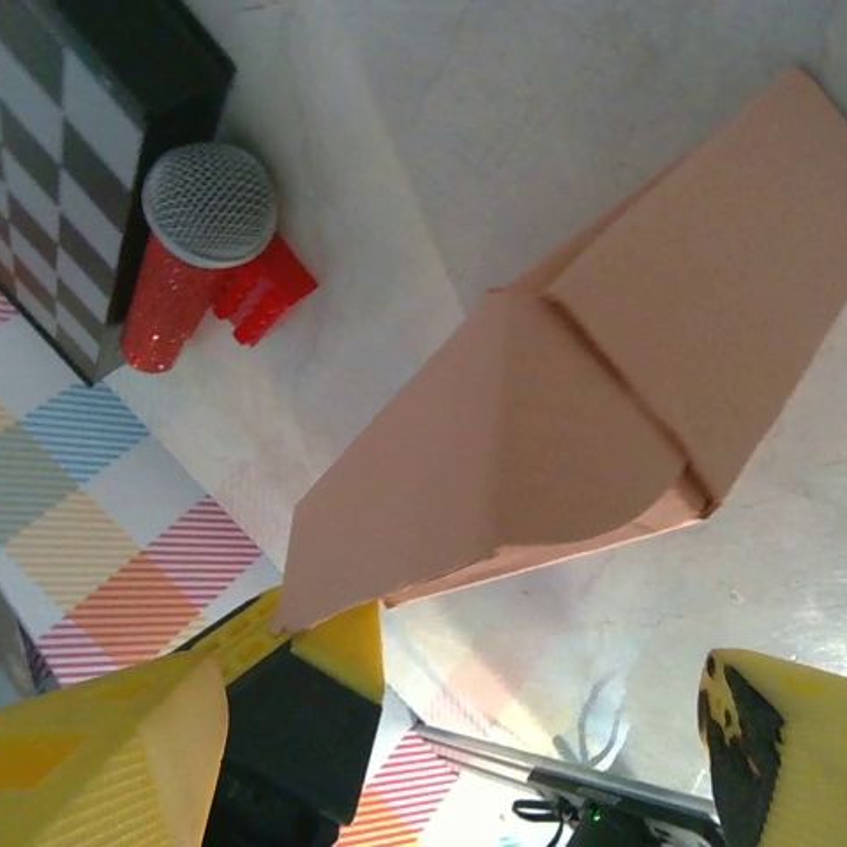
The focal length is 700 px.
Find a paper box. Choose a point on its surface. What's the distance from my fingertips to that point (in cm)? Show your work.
Where the fingertips would meet: pixel (460, 687), depth ≈ 9.3 cm
Paper box: pixel (592, 413), depth ≈ 9.5 cm
Ahead = object depth - fingertip depth = 9.5 - 9.3 = 0.2 cm
Right of the fingertips ≈ 1.8 cm
Down from the fingertips ≈ -3.7 cm
Total distance = sqrt(ahead^2 + right^2 + down^2) = sqrt(0.2^2 + 1.8^2 + (-3.7)^2) = 4.1 cm
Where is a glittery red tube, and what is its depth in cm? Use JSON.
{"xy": [172, 299], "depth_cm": 33.9}
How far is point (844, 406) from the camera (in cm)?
19.4
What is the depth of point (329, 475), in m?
0.186
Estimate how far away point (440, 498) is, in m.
0.102
